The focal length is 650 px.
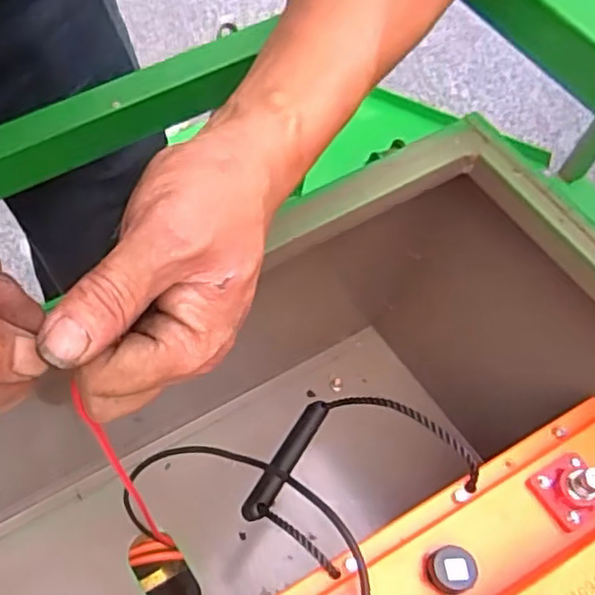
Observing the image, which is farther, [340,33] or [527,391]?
[527,391]

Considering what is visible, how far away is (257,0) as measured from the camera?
184.9 centimetres

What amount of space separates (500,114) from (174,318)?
161.7 centimetres

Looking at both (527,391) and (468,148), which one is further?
(527,391)

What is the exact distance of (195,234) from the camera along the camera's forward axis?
0.225 meters

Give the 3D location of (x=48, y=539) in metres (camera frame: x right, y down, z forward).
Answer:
(-0.209, 0.202, 0.498)

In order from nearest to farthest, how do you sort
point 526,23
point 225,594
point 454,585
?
1. point 454,585
2. point 526,23
3. point 225,594

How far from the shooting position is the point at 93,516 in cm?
51.5

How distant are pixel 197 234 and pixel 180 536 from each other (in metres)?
0.377

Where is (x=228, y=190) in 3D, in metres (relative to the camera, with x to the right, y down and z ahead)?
(-0.026, -0.037, 0.241)

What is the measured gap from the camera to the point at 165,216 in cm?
22.3

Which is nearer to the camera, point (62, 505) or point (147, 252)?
point (147, 252)

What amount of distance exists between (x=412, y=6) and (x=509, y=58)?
1.541m

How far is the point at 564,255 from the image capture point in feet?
1.394

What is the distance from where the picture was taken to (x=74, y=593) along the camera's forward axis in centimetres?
48.0

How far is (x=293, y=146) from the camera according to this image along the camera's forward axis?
27.7cm

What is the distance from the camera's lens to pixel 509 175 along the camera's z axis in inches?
17.51

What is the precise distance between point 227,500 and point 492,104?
1.426 m

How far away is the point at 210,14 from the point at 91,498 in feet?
5.076

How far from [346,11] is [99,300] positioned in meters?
0.166

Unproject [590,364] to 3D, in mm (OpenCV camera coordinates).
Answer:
(196, 51, 493)

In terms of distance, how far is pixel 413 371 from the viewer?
638 millimetres

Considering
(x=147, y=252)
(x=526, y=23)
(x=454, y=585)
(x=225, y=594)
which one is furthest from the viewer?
(x=225, y=594)
